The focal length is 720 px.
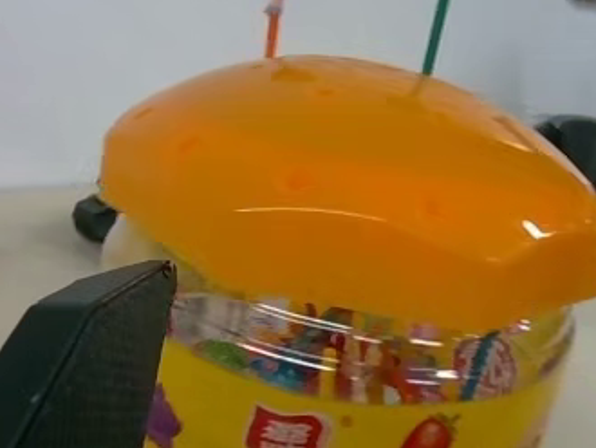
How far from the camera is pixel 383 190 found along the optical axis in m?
0.136

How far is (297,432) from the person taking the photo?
145mm

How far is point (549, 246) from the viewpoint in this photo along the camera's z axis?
0.141 m

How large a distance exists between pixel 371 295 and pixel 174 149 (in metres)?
0.050

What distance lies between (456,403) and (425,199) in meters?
0.045

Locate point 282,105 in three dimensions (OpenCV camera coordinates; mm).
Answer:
(-3, -26, 160)

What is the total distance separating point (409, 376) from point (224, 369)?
3.7 centimetres

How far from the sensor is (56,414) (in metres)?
0.066

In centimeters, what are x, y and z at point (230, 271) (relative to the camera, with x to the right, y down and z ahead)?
(-1.3, 0.9, 13.9)

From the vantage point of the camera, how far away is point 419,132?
0.152 m

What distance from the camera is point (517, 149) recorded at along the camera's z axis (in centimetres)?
15.9

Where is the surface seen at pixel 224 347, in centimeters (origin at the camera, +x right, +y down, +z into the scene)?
(-1.5, 2.5, 14.6)

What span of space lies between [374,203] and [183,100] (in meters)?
0.057

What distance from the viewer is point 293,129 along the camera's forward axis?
0.149 m

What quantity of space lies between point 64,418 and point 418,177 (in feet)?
0.291

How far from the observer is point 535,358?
0.158 metres

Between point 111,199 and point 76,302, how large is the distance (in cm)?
8.5

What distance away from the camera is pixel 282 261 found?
137mm

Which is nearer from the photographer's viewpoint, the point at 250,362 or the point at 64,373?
the point at 64,373

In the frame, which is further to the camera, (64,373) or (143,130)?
(143,130)
